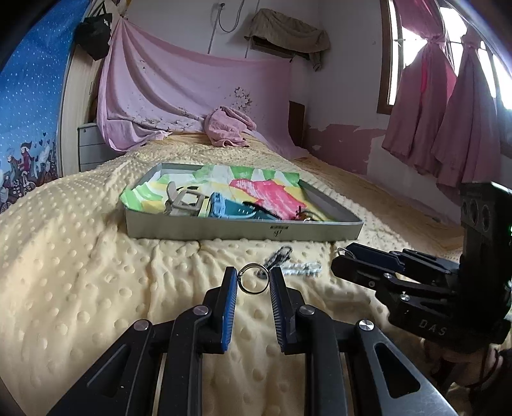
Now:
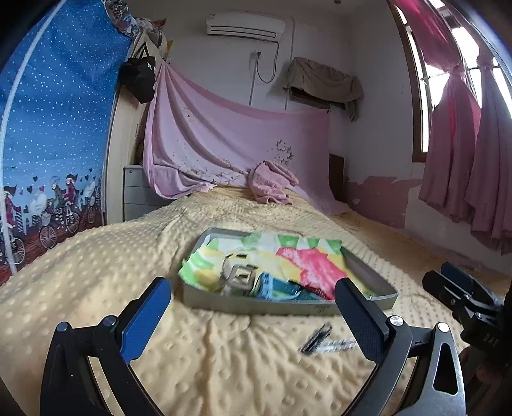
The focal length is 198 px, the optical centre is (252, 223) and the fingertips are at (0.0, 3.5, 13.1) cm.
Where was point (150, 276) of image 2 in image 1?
[95, 212]
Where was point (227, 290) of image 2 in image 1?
[174, 212]
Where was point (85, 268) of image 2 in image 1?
[33, 215]
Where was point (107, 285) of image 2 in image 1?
[52, 227]
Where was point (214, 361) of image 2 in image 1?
[156, 288]
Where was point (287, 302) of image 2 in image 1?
[241, 220]
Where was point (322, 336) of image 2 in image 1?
[281, 258]
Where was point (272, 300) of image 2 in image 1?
[225, 218]
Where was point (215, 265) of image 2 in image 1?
[163, 197]
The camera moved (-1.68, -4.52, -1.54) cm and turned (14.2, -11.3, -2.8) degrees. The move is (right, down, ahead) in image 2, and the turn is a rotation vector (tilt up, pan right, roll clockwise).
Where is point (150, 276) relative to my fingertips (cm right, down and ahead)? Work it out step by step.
In image 1: (95, 212)
Lens distortion: too large to triangulate
Depth by eye: about 24.9 cm
Right of the camera: about -14.7 cm
Down from the camera: about 7.6 cm
From the fingertips = (right, down, depth) - fingertips = (-14.7, 7.6, 24.9) - (0.0, 3.5, 13.1) = (-14.7, 4.1, 11.8) cm
Between the fingers? no
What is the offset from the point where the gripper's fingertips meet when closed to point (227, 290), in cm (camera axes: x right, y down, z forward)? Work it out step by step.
In image 1: (174, 212)
Lens distortion: too large to triangulate
Depth by eye: about 25.0 cm
Right of the camera: about -3.4 cm
Down from the camera: about 8.9 cm
From the fingertips = (right, down, depth) - fingertips = (-3.4, 8.9, 25.0) - (0.0, 3.5, 13.1) = (-3.4, 5.4, 11.9) cm
Between the fingers? no
